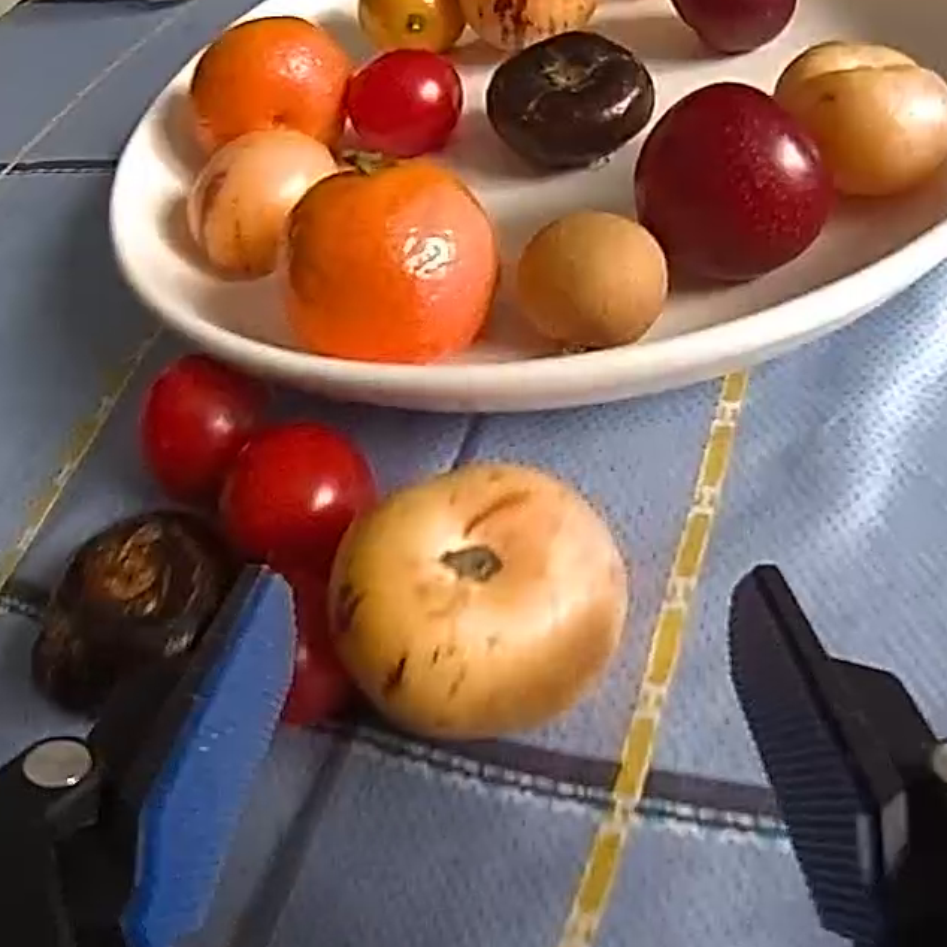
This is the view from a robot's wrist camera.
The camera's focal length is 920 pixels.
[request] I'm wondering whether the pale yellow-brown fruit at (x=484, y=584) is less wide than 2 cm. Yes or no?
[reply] no
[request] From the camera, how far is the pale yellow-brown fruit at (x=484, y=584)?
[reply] 13.0 cm
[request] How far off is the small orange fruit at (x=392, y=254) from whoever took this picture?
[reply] 17.3 cm
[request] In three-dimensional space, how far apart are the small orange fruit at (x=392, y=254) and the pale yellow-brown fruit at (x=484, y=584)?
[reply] 7.0 cm
